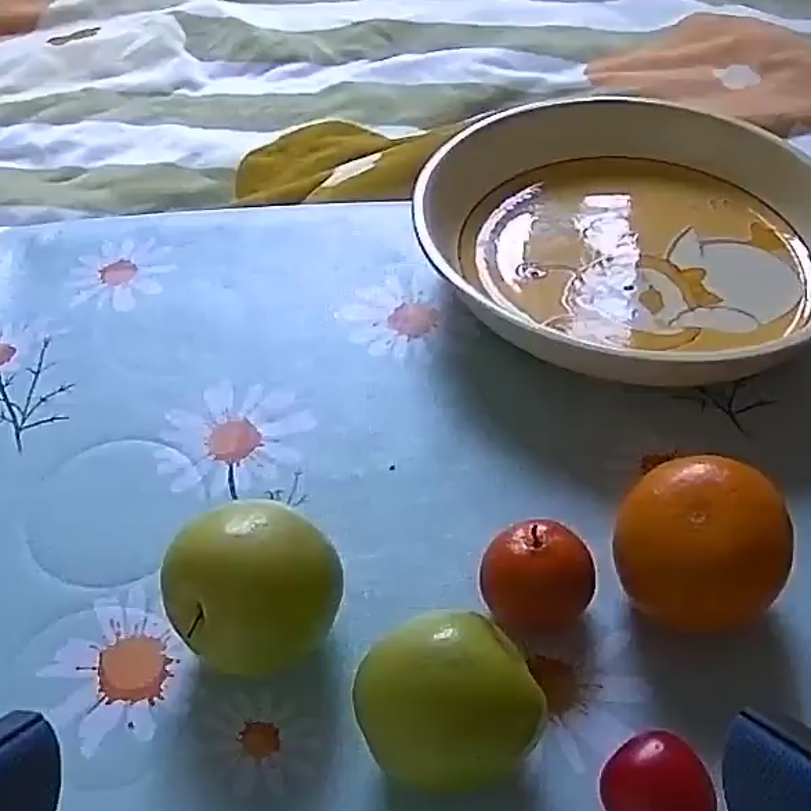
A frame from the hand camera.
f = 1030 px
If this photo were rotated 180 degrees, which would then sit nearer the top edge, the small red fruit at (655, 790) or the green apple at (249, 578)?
the small red fruit

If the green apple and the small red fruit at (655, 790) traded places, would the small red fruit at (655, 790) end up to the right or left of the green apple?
left

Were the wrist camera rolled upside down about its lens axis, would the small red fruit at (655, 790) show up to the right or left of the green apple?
left

